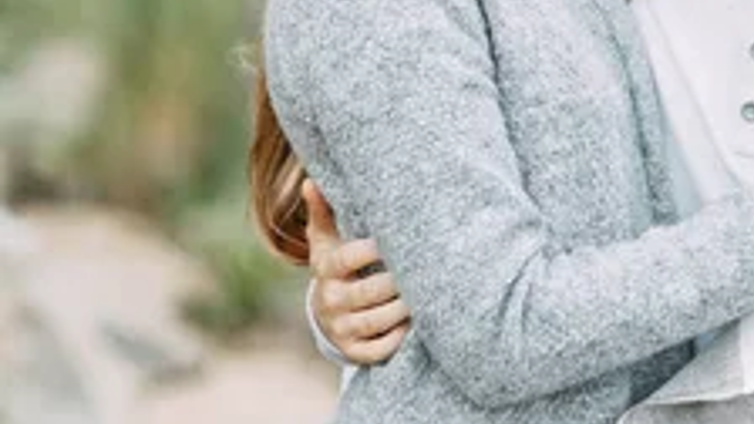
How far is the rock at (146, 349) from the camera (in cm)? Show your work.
Opposite edges: (103, 330), (199, 371)
True size ≈ 22.3 cm
Size in the image = √((199 - 103)² + (371 - 330)²) = 104 px
Focal length ≈ 2530 px
Distance = focal length × true size / size in the image = 2530 × 22.3 / 104 = 542.5 cm
